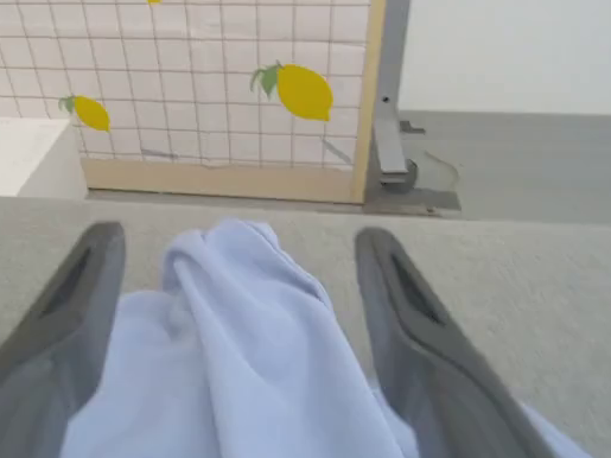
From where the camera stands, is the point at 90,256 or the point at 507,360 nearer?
the point at 90,256

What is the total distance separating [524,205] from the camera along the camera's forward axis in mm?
992

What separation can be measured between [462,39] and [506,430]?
38.38 inches

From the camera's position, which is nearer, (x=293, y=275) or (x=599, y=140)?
(x=293, y=275)

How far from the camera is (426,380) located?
0.080 m

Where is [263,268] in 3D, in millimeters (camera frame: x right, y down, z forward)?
(-20, 19, 288)

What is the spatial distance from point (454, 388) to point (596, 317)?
0.288 metres

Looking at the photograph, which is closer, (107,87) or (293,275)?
(293,275)

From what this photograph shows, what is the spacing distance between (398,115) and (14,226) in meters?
0.753

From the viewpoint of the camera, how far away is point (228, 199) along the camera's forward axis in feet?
3.168

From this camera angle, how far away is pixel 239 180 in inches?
37.12

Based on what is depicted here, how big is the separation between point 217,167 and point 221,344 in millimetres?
717

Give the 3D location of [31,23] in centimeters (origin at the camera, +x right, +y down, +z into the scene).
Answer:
(-39.1, -29.6, 77.5)

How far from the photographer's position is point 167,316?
0.277 m

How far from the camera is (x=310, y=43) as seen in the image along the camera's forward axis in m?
0.784

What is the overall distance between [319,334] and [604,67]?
91.1 cm

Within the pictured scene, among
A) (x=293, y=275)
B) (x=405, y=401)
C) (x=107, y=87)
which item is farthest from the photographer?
(x=107, y=87)

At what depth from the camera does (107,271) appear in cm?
9.3

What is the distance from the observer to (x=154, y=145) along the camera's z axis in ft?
2.976

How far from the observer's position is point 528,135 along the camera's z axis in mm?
1071

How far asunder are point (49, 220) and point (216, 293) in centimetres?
17.7

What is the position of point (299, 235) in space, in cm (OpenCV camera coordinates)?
(-0.4, 0.4, 37.4)

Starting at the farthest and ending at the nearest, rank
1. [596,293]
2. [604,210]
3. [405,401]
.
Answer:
[604,210] → [596,293] → [405,401]
